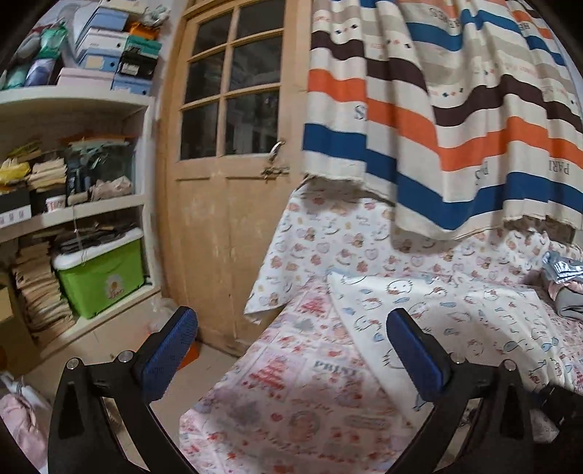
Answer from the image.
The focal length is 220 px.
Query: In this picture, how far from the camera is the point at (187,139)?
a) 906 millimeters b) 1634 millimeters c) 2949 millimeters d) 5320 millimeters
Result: a
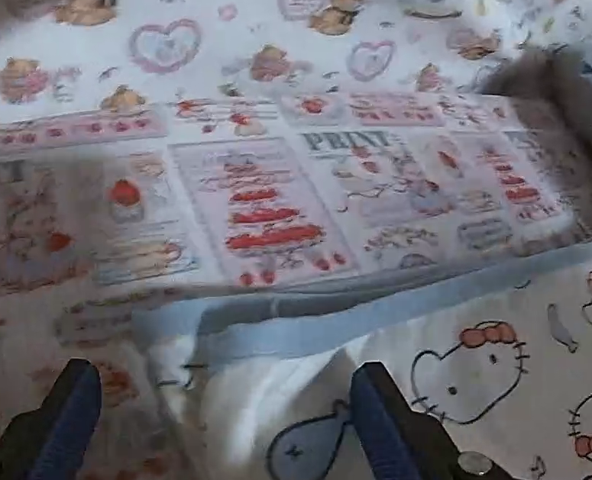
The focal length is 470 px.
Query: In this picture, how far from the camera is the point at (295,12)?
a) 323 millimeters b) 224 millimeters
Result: b
